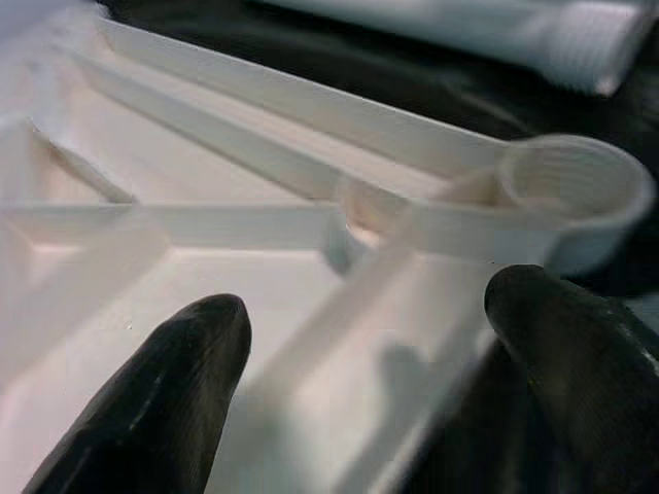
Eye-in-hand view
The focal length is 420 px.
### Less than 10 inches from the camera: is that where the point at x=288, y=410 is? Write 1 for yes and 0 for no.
1

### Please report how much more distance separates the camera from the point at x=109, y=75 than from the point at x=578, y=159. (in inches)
5.4

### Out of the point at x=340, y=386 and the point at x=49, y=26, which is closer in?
point at x=340, y=386

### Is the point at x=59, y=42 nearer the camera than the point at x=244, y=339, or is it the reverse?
point at x=244, y=339

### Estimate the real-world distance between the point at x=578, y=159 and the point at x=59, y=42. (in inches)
16.1

